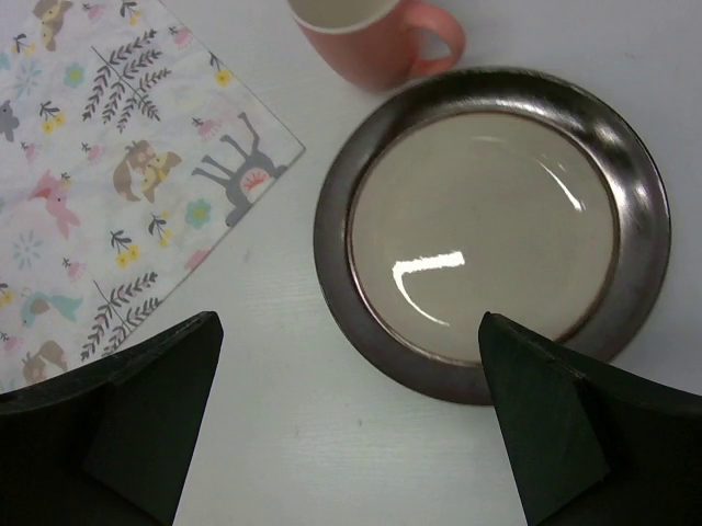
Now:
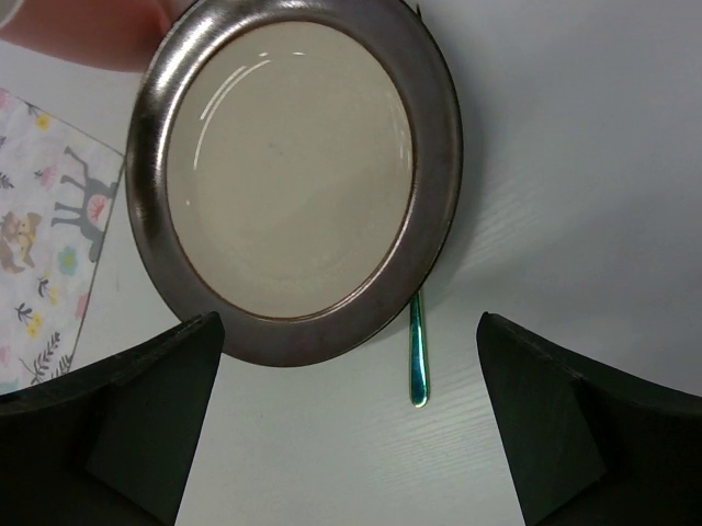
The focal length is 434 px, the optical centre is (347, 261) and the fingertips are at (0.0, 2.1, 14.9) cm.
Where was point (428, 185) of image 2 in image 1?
[614, 304]
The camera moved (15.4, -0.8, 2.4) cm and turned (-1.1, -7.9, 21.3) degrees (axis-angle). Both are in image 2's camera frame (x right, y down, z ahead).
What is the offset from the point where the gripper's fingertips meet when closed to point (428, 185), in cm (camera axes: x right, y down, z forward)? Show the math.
Same point in image 1: (614, 304)
Lens distortion: small
Corrected for the turn = (614, 304) rotated by (1.1, 7.9, -21.3) degrees = (699, 178)
Parallax in x = 699 - 428 = 271 px
Pixels from centre = 699 - 347 = 352 px
Depth = (focal length * move right - pixels from centre * move ahead) / parallax = (434 * 15.4 - 352 * 2.4) / 271 = (6683.6 - 844.8) / 271 = 5838.8 / 271 = 21.5 cm
Right of the camera = (x - centre x) * depth / focal length = (428 - 347) * 21.5 / 434 = 4.0 cm
Down from the camera = (y - centre y) * depth / focal length = (185 - 261) * 21.5 / 434 = -3.8 cm
From the fingertips = (right, down, depth) - fingertips = (4.0, -3.8, 21.5) - (0.0, 2.1, 14.9) = (4.0, -5.9, 6.6) cm
Would closing now pinch that exact spot? no
